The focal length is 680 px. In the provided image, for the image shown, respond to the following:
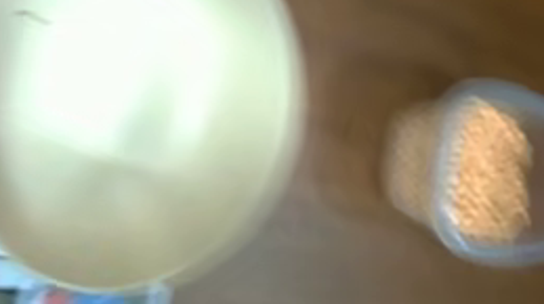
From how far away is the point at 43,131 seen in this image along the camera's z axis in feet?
1.061

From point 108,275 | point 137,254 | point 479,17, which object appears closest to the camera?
point 108,275

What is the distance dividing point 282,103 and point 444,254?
0.288 metres

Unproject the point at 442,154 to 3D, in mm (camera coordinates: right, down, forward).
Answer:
(112, 1, 455)

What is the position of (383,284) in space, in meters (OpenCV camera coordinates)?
(0.083, 0.098, 0.523)

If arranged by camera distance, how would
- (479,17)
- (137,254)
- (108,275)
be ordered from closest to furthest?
(108,275) → (137,254) → (479,17)

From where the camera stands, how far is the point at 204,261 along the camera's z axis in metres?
0.308

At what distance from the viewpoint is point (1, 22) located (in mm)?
298

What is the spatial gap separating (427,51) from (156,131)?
0.865 ft

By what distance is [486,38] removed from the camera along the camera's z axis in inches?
22.67

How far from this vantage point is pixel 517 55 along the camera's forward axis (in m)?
0.604

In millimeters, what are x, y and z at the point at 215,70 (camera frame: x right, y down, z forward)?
(-30, -43, 352)

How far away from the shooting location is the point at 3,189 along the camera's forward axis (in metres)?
0.307

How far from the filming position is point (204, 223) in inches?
12.82

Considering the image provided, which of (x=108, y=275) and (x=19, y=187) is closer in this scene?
(x=108, y=275)

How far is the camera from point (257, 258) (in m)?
0.452

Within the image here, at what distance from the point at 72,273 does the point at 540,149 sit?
1.350 feet

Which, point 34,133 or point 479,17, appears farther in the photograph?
point 479,17

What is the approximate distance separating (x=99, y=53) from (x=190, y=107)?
55 mm

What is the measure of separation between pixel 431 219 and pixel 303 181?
94 millimetres

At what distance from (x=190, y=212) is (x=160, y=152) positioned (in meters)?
0.041

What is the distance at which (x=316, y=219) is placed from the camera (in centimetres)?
47.8
